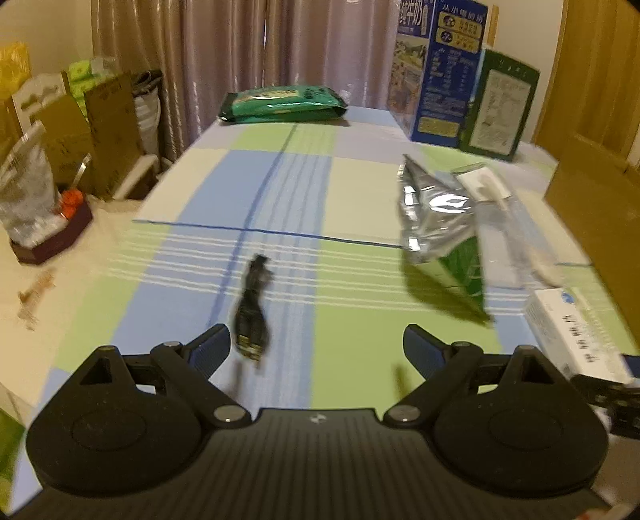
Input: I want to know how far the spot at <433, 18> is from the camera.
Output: Roughly 31.9 centimetres.
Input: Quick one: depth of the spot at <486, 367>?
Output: Roughly 8.2 centimetres.
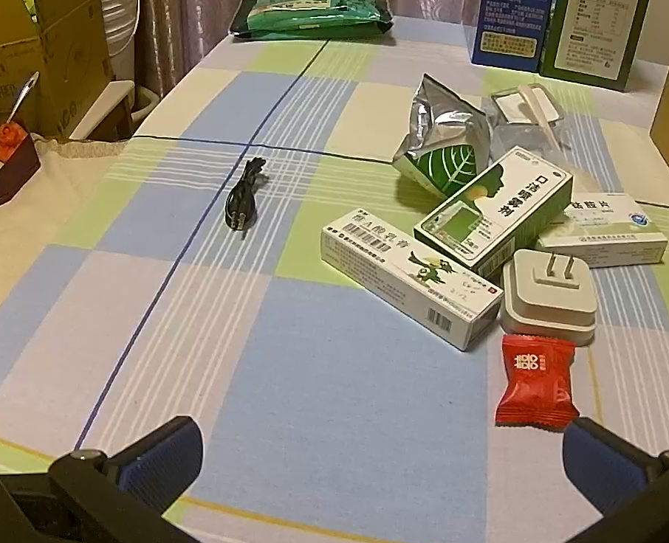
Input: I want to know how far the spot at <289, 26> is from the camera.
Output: Roughly 71.1 centimetres.
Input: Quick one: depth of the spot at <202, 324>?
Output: Roughly 34.6 centimetres.
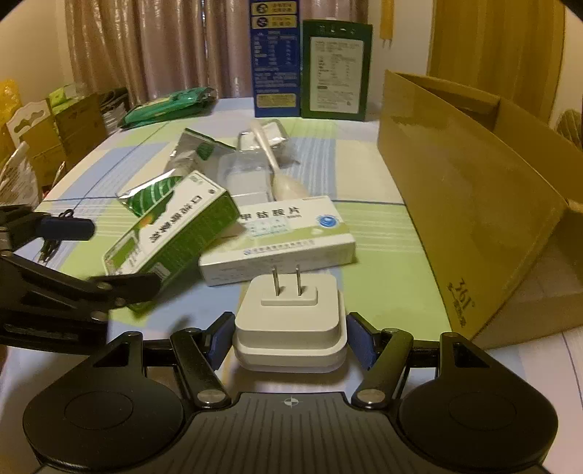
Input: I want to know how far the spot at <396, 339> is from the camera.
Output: Roughly 8.8 centimetres.
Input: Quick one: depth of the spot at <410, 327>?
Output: Roughly 17.8 centimetres.
